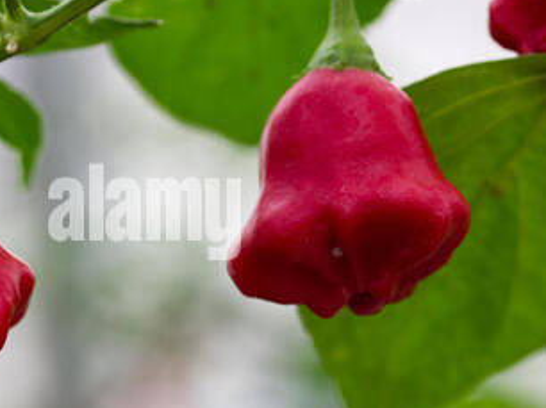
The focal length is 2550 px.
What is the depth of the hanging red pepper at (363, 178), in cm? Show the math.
Edges: (354, 69), (355, 315)
Actual size ~ 3.9 cm
Size in pixels = sqrt((355 - 354)**2 + (315 - 69)**2) = 246 px
Depth = focal length * actual size / size in pixels = 2550 * 3.9 / 246 = 40.4 cm
